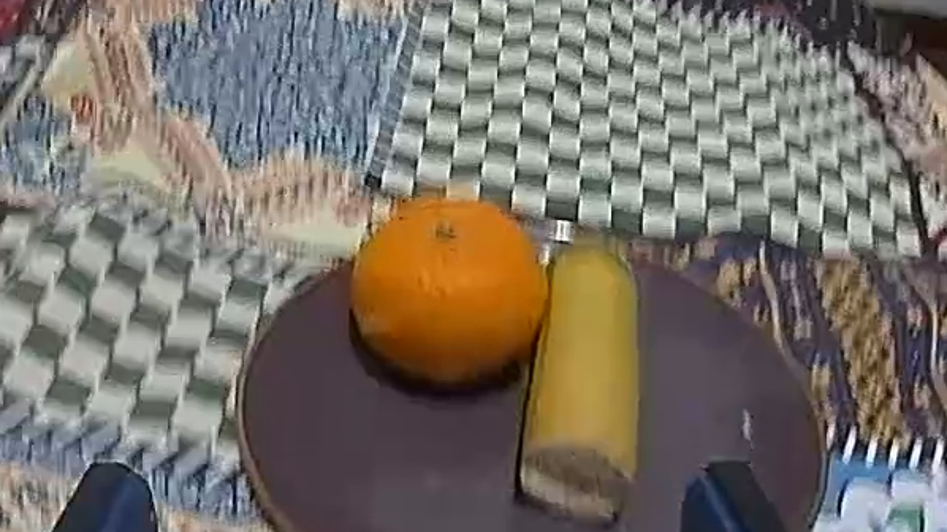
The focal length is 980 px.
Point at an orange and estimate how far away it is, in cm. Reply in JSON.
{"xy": [442, 277], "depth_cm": 31.6}
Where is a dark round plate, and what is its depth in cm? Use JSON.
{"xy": [390, 485], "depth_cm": 29.4}
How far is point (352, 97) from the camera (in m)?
0.464
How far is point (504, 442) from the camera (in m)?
0.315
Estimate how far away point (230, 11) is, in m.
0.489
